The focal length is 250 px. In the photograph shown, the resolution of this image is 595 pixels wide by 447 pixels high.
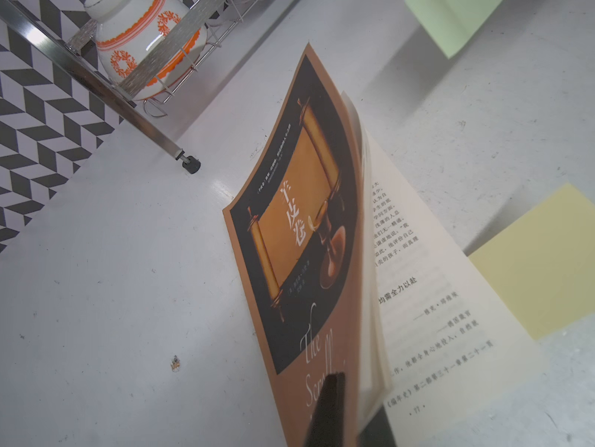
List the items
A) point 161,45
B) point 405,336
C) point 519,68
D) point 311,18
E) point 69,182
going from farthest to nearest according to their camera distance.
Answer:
point 69,182, point 311,18, point 161,45, point 519,68, point 405,336

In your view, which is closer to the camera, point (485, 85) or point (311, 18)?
point (485, 85)

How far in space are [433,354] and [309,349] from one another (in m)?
0.074

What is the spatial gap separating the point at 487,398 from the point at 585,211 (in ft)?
0.363

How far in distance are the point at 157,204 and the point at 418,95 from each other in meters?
0.289

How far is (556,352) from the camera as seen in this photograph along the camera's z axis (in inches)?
4.47

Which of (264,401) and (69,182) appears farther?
(69,182)

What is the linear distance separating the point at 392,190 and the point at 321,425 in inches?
6.13

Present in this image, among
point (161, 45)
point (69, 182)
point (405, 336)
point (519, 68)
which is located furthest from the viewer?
point (69, 182)

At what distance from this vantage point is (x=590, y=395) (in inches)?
4.09

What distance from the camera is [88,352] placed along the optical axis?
0.255 meters

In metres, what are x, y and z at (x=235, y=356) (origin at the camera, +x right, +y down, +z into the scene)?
(-0.045, 0.093, 0.190)

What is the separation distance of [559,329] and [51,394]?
0.403m

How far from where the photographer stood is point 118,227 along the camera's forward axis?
314 mm

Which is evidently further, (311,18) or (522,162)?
(311,18)

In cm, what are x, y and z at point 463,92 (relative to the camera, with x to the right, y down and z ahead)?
(13.4, -9.8, 19.0)

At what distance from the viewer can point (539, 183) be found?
145 millimetres

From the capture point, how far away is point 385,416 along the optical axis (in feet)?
0.217

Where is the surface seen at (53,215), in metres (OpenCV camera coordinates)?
(-0.351, -0.010, 0.401)

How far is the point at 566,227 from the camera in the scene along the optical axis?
125 mm

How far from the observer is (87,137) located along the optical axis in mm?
436

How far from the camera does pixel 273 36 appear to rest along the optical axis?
1.098 ft

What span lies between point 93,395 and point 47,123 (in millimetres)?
373
